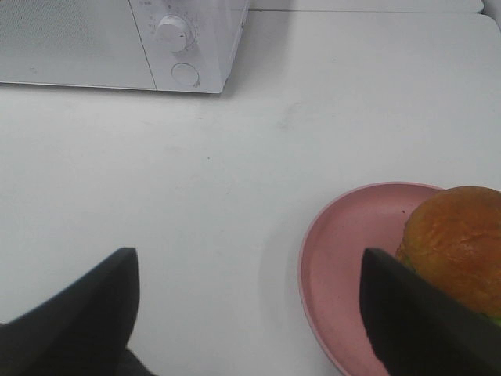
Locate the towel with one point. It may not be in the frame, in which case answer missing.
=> missing
Forward gap along the gripper's pointing direction between gripper tips and the burger @ (458,247) in inches? Number only. It may not be in the frame, in which case answer missing.
=> 5.3
